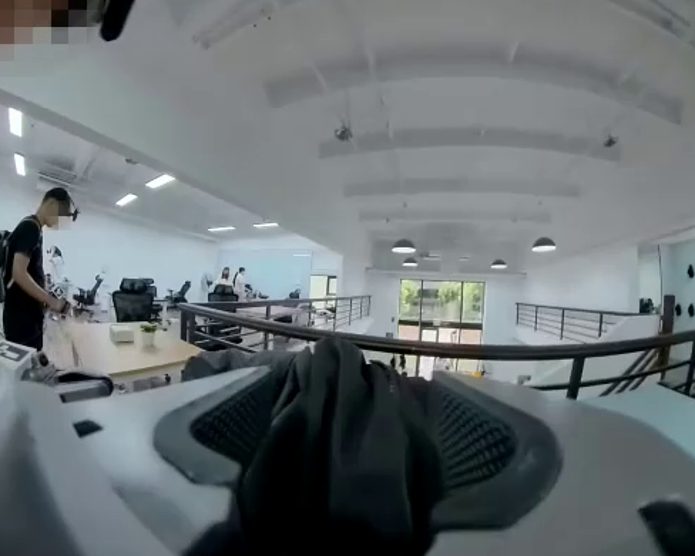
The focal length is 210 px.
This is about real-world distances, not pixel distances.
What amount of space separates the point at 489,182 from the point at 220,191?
15.566 feet

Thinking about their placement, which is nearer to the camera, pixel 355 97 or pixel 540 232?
pixel 355 97

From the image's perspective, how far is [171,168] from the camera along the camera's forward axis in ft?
4.633

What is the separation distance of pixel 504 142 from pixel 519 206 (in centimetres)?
236.8

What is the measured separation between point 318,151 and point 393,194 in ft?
6.562

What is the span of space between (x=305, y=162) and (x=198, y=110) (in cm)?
216.5

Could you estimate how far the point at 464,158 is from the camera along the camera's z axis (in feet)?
10.521

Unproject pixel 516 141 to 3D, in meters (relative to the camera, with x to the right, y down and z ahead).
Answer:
(2.619, -2.073, 2.434)

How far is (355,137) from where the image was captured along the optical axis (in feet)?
10.021

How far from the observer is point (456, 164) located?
342.0 cm

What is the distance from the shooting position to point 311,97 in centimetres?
201.7

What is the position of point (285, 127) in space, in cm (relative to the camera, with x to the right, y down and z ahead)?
(-91.9, -219.5, 266.7)

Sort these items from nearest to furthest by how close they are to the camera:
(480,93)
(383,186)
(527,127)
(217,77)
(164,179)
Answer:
(217,77)
(480,93)
(527,127)
(164,179)
(383,186)

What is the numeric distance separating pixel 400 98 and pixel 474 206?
3.529m

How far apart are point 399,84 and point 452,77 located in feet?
2.087

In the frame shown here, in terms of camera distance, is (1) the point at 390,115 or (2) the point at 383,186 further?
(2) the point at 383,186

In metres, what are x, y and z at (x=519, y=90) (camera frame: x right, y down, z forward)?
(2.076, -2.224, 1.613)

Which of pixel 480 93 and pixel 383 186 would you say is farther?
pixel 383 186

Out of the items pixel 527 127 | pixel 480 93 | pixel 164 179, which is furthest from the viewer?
pixel 164 179

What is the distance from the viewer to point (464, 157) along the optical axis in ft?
10.390

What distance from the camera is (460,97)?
1.993 metres

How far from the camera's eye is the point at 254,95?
6.378 ft

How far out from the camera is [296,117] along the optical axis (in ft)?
8.368
